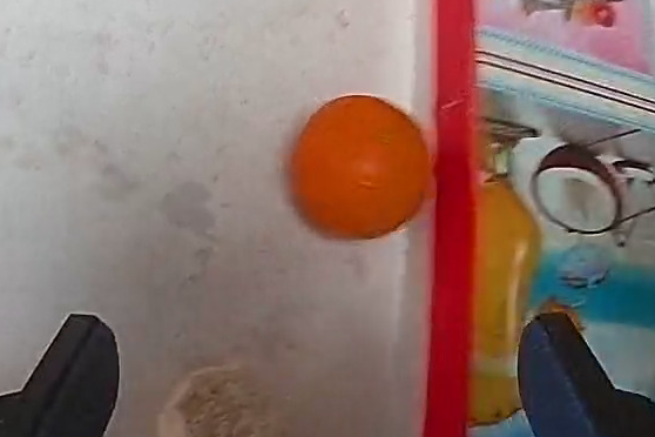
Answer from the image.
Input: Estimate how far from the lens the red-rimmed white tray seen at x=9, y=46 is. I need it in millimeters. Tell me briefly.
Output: The depth of the red-rimmed white tray seen at x=9, y=46 is 182 mm.
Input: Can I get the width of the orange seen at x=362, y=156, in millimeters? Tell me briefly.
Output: The physical width of the orange seen at x=362, y=156 comes out to 35 mm.
